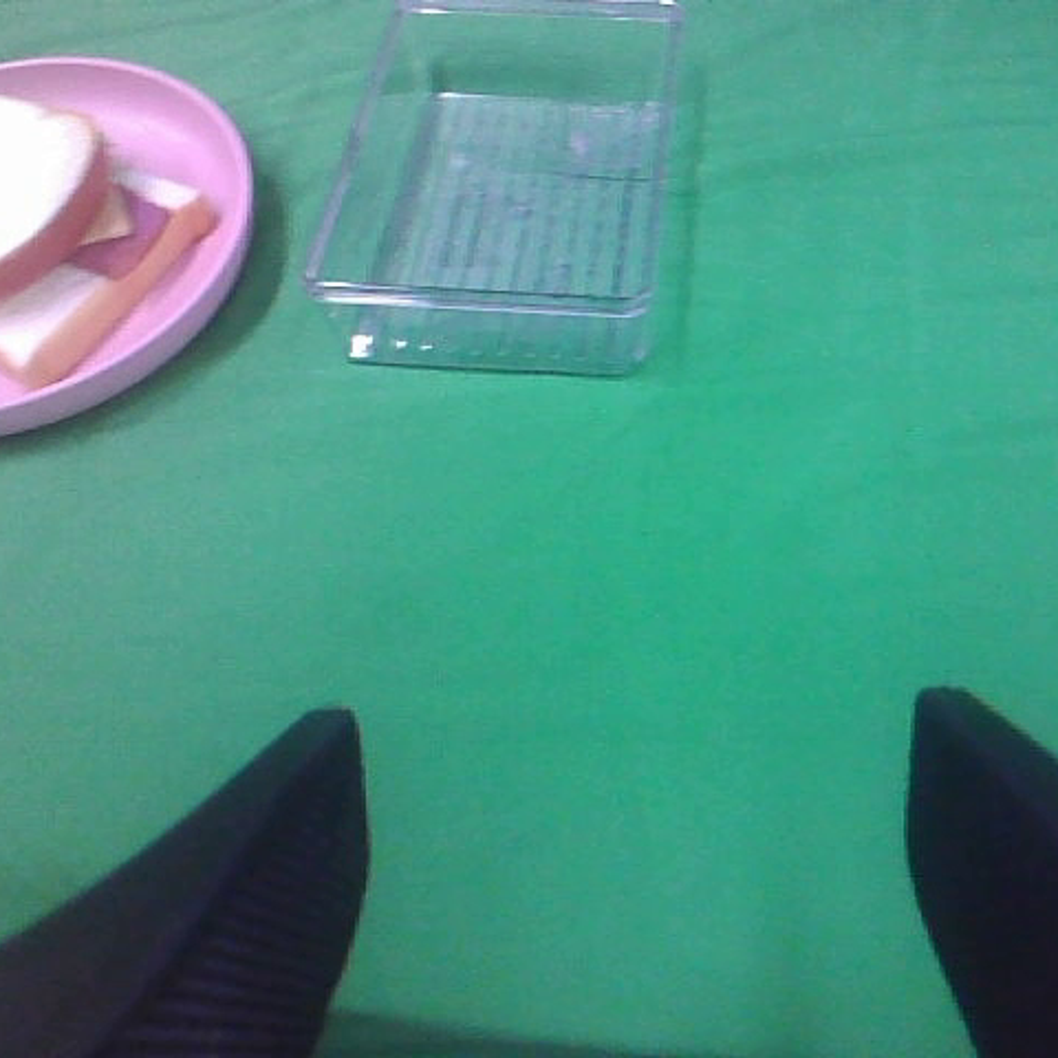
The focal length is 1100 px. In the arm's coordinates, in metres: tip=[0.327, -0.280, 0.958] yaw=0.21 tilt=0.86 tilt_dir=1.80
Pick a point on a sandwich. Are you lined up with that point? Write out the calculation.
Sandwich: pixel (16, 230)
Going straight down, the gripper lands at: (620, 975)
Offset right in the picture: about -0.228 m
Offset up in the picture: about 0.260 m
Picture right, in the arm's axes = (cos(yaw), sin(yaw)) = (cos(0.21), sin(0.21)) = (0.978, 0.208)
Picture up, in the arm's axes = (-sin(yaw), cos(yaw)) = (-0.208, 0.978)
Move = offset right * picture right + offset up * picture up = -0.228 * (0.978, 0.208) + 0.260 * (-0.208, 0.978) = (-0.277, 0.207) m
Target = tip + move = (0.327, -0.280) + (-0.277, 0.207) = (0.050, -0.073) m
Length of the move = sqrt((-0.277)^2 + 0.207^2) = 0.346 m
Lined up (within 0.02 m)? 0.346 >= 0.02, so no
